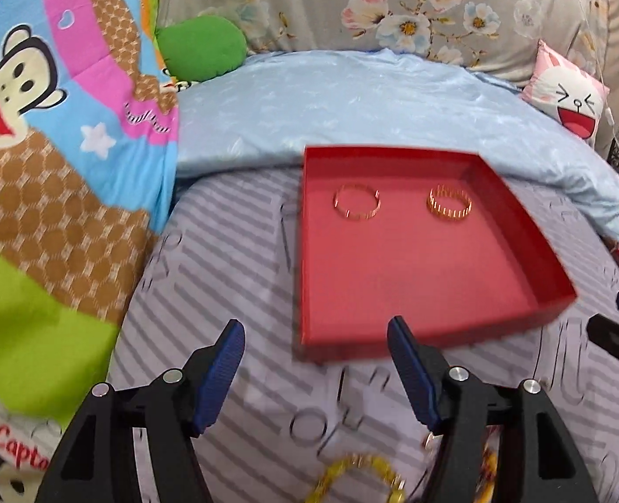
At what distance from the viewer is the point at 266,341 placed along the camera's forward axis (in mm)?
202

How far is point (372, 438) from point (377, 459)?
17mm

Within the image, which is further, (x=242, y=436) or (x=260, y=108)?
(x=260, y=108)

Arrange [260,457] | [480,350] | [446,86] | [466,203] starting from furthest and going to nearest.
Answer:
[446,86] > [466,203] > [480,350] > [260,457]

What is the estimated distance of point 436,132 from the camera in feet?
1.227

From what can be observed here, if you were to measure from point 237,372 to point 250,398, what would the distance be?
0.023 metres

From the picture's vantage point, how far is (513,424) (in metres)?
0.051

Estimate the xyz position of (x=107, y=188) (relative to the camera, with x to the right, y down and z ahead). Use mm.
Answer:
(-267, -82, 277)

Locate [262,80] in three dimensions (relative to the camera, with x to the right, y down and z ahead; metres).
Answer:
(-0.124, -0.445, 0.597)

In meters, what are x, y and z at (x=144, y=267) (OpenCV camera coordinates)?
(-0.191, 0.019, 0.271)

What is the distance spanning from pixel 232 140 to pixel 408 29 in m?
0.932

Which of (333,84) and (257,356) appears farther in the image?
(333,84)

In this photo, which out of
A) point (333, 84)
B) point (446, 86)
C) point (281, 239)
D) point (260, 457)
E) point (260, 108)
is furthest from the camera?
point (446, 86)

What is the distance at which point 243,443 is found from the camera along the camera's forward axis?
148 millimetres

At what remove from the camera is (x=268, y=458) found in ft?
0.464

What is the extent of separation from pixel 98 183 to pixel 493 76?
1330mm

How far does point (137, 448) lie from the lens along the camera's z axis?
0.134 meters

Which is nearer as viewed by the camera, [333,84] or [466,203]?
[466,203]

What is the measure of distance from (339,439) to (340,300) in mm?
113

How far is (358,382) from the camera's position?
177 mm

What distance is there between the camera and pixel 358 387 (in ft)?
0.572

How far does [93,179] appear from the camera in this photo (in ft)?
0.831

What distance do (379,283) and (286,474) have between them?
17.4 centimetres
